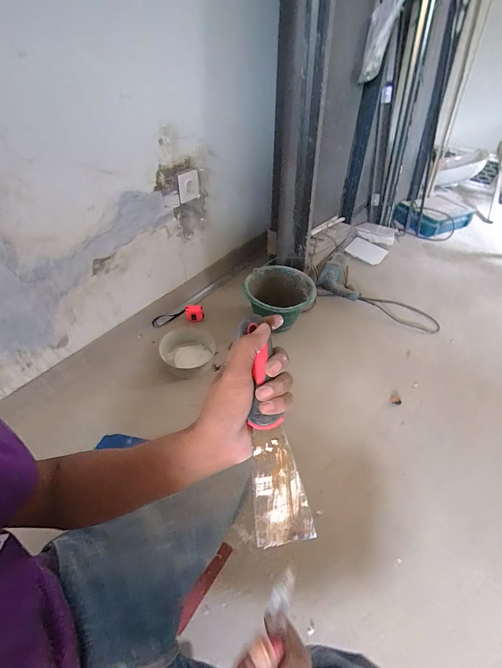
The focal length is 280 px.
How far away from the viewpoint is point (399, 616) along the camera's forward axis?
60.0cm

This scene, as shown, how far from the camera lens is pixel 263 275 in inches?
45.06

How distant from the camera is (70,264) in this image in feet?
2.414

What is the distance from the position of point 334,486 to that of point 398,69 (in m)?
1.871

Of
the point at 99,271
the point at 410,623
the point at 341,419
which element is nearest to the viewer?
the point at 410,623

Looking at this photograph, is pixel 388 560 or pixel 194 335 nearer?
pixel 388 560

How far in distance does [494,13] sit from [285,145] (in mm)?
1841

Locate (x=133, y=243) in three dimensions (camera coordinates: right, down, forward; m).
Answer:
(-0.366, -0.284, 0.878)

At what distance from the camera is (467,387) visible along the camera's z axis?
99.5 cm

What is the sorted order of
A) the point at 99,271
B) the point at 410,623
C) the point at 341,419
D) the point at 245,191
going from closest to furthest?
the point at 410,623 < the point at 99,271 < the point at 341,419 < the point at 245,191

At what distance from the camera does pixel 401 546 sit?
688 millimetres

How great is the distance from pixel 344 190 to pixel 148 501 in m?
1.789

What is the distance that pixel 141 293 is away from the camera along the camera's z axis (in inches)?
38.76

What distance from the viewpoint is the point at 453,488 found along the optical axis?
778 mm

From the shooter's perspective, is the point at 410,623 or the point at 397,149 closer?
the point at 410,623

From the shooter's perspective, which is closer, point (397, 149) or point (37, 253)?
point (37, 253)

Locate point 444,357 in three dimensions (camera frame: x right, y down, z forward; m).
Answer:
(0.749, 0.091, 1.091)

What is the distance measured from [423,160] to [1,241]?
2280mm

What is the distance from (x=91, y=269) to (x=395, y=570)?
3.541ft

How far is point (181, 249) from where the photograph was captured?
1070 mm

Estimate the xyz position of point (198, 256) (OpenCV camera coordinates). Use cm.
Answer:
(-22.0, -32.1, 116.9)

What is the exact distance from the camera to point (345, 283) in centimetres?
135.5

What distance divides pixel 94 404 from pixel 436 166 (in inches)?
106.75
